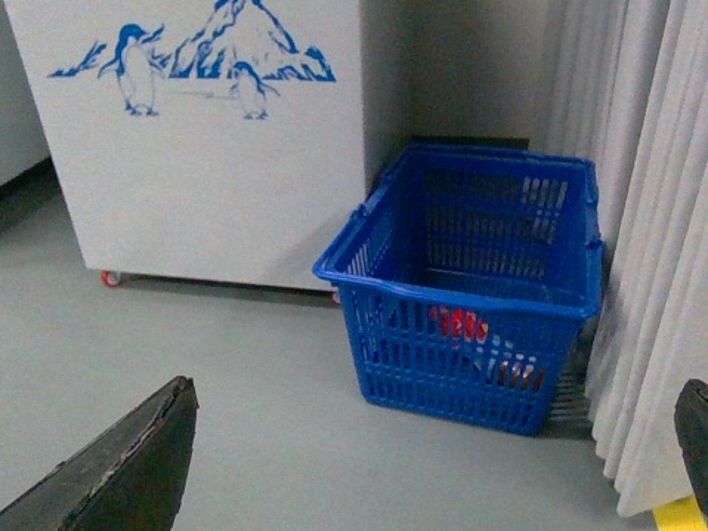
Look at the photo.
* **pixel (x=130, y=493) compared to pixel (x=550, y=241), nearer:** Pixel (x=130, y=493)
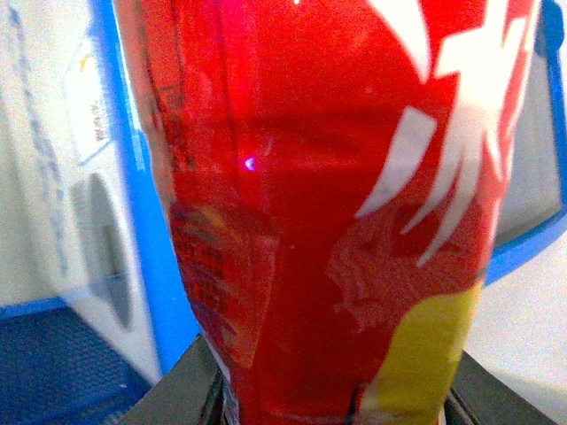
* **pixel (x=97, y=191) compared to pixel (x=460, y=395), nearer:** Pixel (x=460, y=395)
